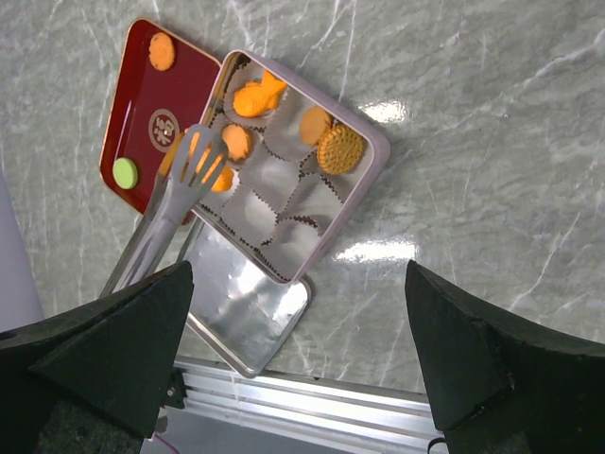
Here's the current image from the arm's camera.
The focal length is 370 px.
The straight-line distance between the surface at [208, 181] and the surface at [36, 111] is 51.2 cm.
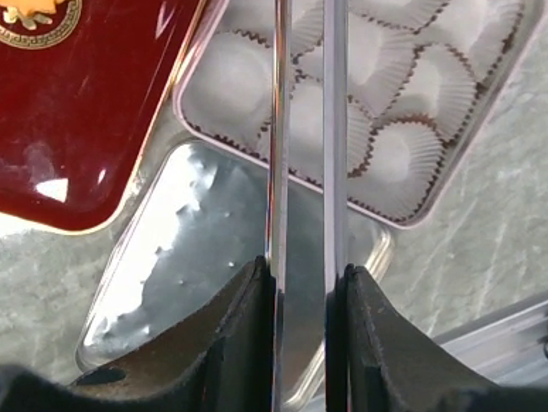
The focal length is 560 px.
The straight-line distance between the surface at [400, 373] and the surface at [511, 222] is 42.2 cm.
